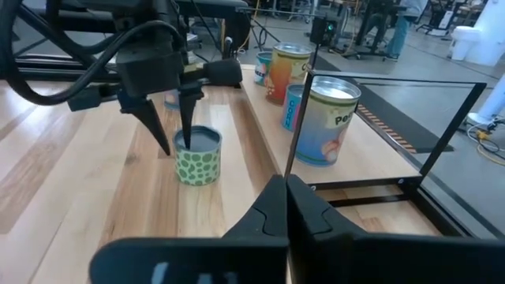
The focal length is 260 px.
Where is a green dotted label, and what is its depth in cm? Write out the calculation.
Position in the image: (196, 162)
Edges: (177, 167), (218, 167)
Apparent size = 218 - 177 = 41 px
Real size ~ 5.4 cm
Depth = focal length * real size / apparent size = 260 * 5.4 / 41 = 34.2 cm
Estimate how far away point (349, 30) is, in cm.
408.3
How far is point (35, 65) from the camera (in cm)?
57.8
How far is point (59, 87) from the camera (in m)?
0.538
